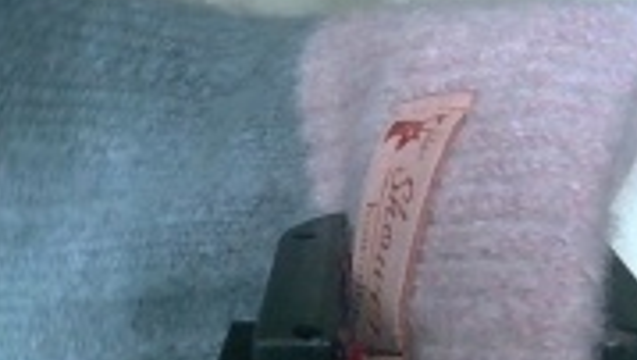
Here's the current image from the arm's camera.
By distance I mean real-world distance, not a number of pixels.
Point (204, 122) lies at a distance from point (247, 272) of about 1.0 in.
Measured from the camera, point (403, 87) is 4.1 in away.
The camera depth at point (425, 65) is 4.1 in.
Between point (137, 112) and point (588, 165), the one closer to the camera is point (588, 165).
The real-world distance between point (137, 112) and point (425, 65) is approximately 1.9 in.
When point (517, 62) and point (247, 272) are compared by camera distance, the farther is point (247, 272).
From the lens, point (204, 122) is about 5.1 in away.
